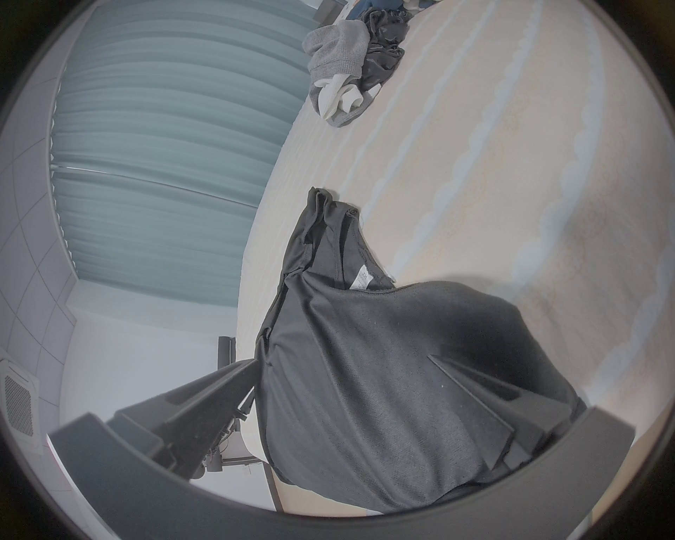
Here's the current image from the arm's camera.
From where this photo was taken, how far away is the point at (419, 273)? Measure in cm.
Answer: Around 13.2 cm.
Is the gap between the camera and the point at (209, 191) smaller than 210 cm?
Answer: yes
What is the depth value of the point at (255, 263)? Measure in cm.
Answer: Around 76.6 cm.
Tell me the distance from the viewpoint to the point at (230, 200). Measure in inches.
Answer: Around 56.3 in.
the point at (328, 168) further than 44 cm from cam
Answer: no
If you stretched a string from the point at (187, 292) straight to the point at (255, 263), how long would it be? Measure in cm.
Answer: approx 205.3 cm
